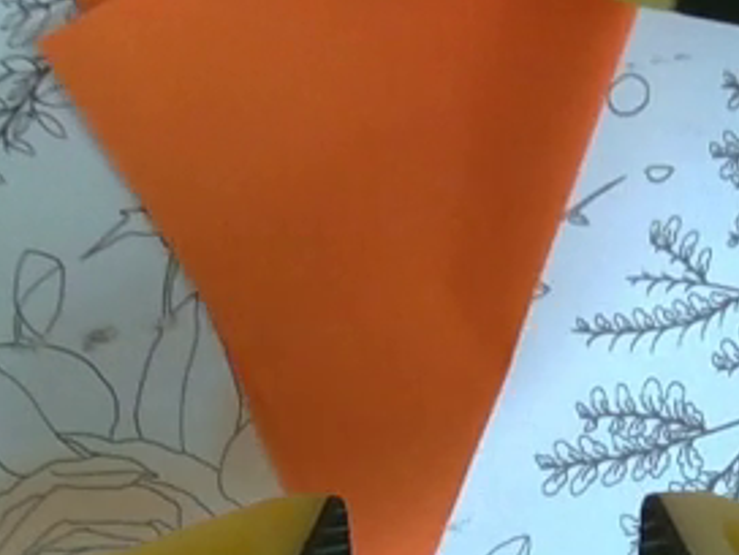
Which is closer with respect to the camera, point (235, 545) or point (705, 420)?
point (235, 545)

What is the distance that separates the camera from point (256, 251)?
5.37 inches

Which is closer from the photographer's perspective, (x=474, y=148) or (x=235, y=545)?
(x=235, y=545)

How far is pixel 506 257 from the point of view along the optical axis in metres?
0.142

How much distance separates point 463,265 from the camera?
0.141 meters

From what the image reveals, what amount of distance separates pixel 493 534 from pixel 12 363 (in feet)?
0.217

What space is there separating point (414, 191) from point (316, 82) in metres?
0.019

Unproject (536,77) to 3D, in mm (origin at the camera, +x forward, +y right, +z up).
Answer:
(139, 22, 27)

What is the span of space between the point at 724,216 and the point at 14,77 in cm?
9.6

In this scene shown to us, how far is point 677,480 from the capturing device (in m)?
0.152

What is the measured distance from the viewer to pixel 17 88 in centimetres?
12.9

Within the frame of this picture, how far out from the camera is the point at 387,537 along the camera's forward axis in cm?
14.4

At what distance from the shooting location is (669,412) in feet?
0.493

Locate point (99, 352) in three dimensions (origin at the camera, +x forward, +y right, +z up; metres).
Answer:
(0.135, -0.033, -0.009)

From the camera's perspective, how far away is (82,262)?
0.133 m

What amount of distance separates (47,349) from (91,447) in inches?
0.52

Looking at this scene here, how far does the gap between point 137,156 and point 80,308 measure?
0.020 meters

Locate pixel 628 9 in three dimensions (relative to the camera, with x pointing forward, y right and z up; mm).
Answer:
(140, 35, 37)

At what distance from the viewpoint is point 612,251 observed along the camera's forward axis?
0.146 m

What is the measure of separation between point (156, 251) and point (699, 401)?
78 mm
